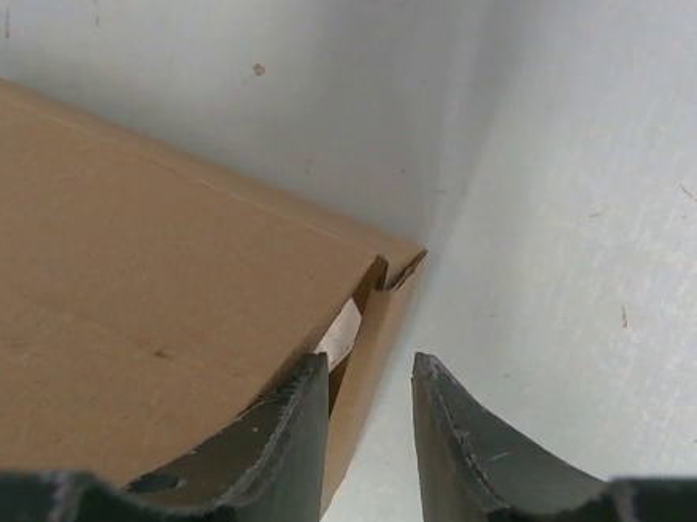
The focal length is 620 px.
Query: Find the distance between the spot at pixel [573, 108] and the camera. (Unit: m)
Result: The depth is 0.188 m.
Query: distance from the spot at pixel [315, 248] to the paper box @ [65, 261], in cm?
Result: About 6.3 cm.
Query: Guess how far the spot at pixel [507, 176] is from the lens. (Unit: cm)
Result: It's about 19.7 cm away.
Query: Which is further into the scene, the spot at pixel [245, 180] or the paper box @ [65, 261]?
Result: The spot at pixel [245, 180] sits farther back.
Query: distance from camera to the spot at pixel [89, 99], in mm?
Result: I'd estimate 239 mm.
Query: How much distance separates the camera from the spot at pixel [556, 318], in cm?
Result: Roughly 19.8 cm.
